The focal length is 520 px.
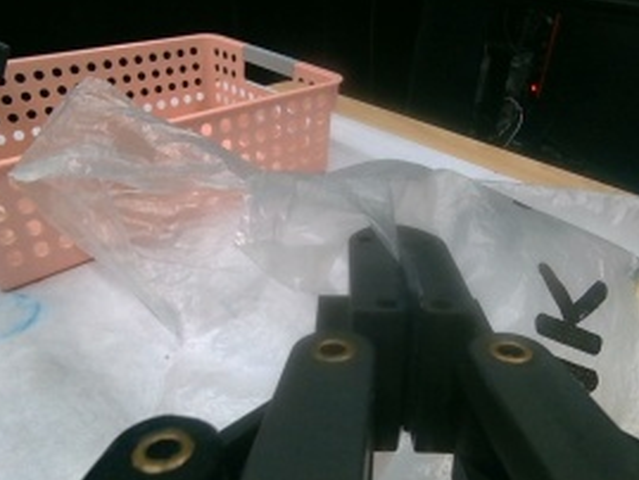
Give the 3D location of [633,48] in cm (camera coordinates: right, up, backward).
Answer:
(95.6, 58.3, -152.3)

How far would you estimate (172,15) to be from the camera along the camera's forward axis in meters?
1.339

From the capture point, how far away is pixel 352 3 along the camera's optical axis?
1.478m

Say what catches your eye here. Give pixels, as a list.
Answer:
- clear plastic bag (157, 193)

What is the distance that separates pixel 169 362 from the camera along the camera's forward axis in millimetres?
270

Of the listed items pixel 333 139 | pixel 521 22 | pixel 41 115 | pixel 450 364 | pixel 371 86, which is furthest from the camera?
pixel 521 22

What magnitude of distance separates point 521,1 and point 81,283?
1050 millimetres

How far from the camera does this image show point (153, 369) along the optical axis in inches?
10.47

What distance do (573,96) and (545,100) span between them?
123mm

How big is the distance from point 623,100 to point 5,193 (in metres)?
1.775

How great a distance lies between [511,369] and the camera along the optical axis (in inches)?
2.54

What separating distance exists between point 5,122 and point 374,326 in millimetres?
486

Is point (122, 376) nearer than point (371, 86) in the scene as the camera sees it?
Yes

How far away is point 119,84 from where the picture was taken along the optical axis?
20.37 inches

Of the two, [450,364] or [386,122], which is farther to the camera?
[386,122]

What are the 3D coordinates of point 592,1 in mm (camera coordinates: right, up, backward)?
(516, 451, -950)

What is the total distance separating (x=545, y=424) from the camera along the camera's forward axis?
54 millimetres

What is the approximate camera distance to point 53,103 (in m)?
0.485
